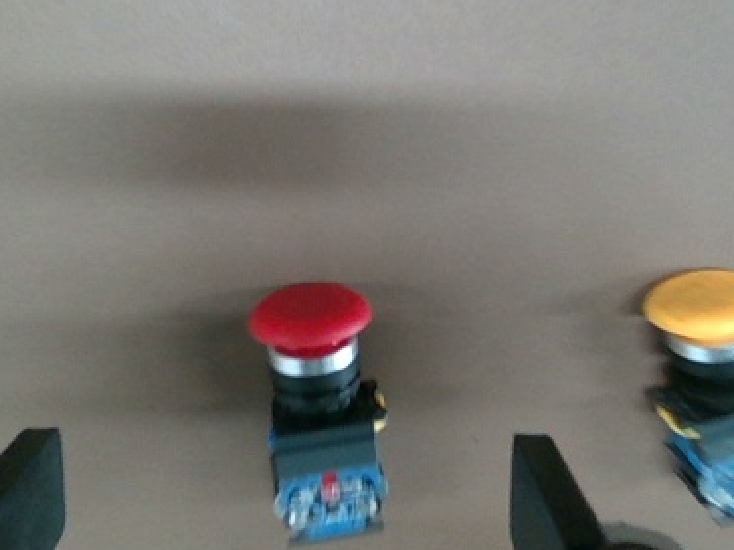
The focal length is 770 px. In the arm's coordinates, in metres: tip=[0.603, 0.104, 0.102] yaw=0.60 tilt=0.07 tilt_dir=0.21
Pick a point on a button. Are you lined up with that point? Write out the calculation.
Button: at (317, 400)
Going straight down, the gripper lands at: (291, 342)
Offset right in the image ≈ 0.007 m
Offset up in the image ≈ -0.022 m
Image right, in the arm's axes = (cos(yaw), sin(yaw)) = (cos(0.60), sin(0.60)) = (0.825, 0.565)
Image up, in the arm's axes = (-sin(yaw), cos(yaw)) = (-0.565, 0.825)
Move = offset right × image right + offset up × image up = 0.007 × (0.825, 0.565) + (-0.022) × (-0.565, 0.825) = (0.018, -0.014) m
New position = tip + move = (0.603, 0.104) + (0.018, -0.014) = (0.621, 0.090) m
Length of the move = √(0.018² + (-0.014)²) = 0.023 m
Lined up (within 0.02 m)? 0.023 ≥ 0.02, so no
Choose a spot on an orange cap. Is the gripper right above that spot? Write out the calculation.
Orange cap: at (711, 303)
Going straight down, the gripper lands at: (291, 342)
Offset right in the image ≈ 0.138 m
Offset up in the image ≈ 0.003 m
Image right, in the arm's axes = (cos(yaw), sin(yaw)) = (cos(0.60), sin(0.60)) = (0.825, 0.565)
Image up, in the arm's axes = (-sin(yaw), cos(yaw)) = (-0.565, 0.825)
Move = offset right × image right + offset up × image up = 0.138 × (0.825, 0.565) + 0.003 × (-0.565, 0.825) = (0.112, 0.080) m
New position = tip + move = (0.603, 0.104) + (0.112, 0.080) = (0.715, 0.184) m
Length of the move = √(0.112² + 0.080²) = 0.138 m
Lined up (within 0.02 m)? 0.138 ≥ 0.02, so no
